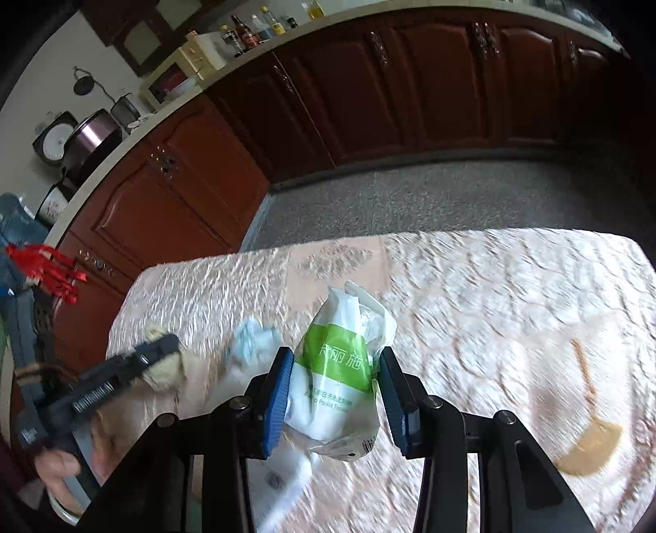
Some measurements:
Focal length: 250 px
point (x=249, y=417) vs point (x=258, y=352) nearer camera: point (x=249, y=417)
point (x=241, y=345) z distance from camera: 0.18 m
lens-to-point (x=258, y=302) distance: 0.25 m
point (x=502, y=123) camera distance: 0.73 m
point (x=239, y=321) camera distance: 0.25 m
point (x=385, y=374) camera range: 0.10 m
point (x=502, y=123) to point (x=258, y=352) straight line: 1.24 m
